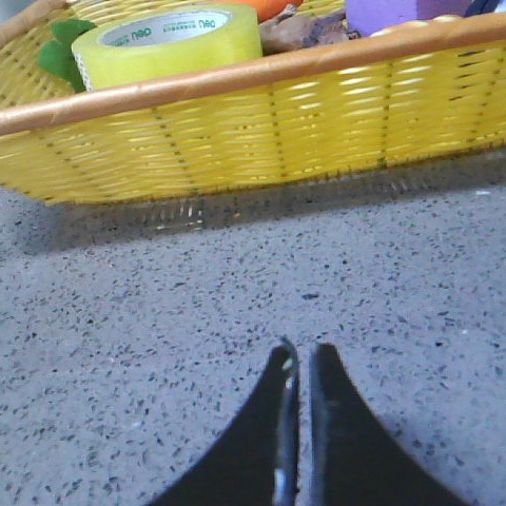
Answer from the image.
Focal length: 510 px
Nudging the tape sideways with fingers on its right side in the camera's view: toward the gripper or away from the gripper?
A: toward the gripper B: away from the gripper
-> B
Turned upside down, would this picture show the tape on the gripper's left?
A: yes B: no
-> B
